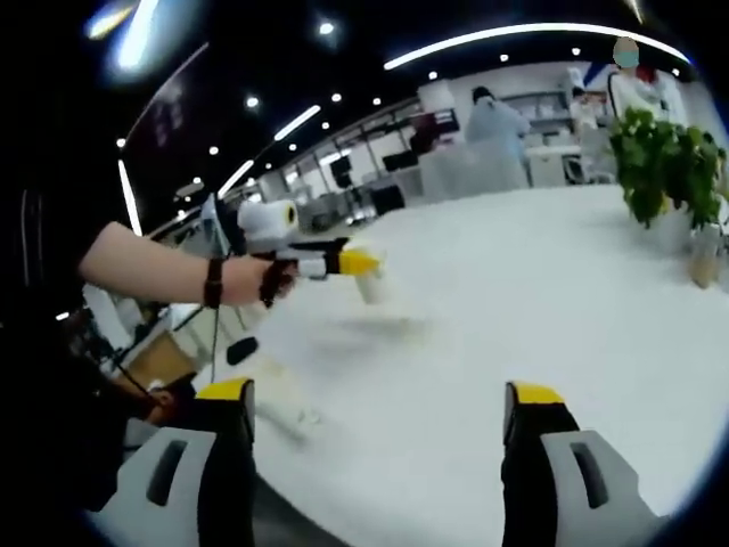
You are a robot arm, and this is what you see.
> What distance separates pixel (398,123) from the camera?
About 4867 mm.
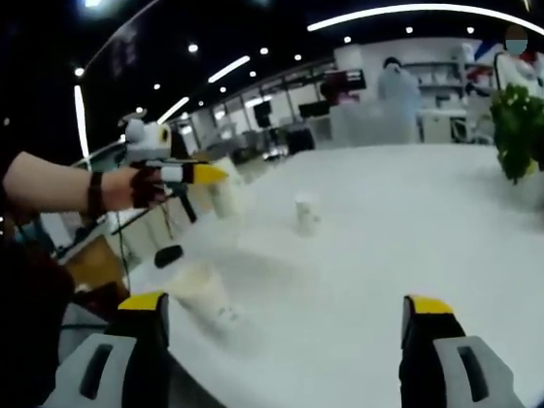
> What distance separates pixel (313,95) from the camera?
About 4757 mm.
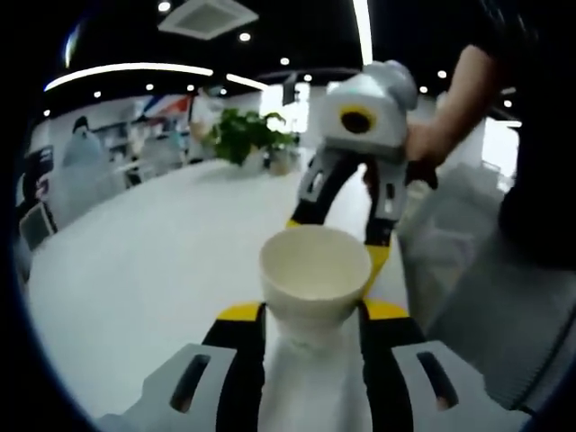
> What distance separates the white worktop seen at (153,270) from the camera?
About 236 mm.
